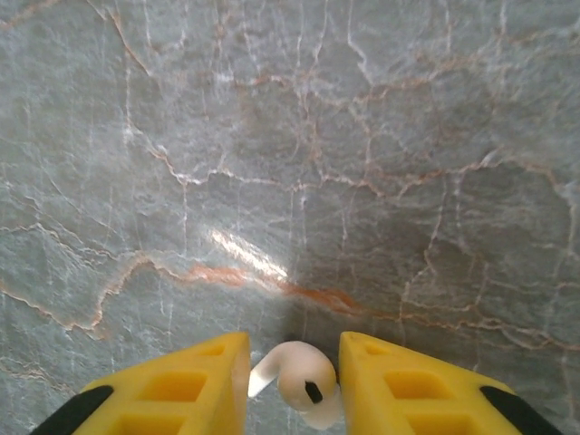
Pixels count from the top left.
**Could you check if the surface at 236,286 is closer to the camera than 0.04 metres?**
No.

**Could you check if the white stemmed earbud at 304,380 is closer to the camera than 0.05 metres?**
No.

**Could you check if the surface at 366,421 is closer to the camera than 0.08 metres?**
Yes.

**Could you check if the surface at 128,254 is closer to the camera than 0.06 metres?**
No.

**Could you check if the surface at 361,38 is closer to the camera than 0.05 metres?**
No.

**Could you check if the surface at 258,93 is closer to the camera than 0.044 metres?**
No.

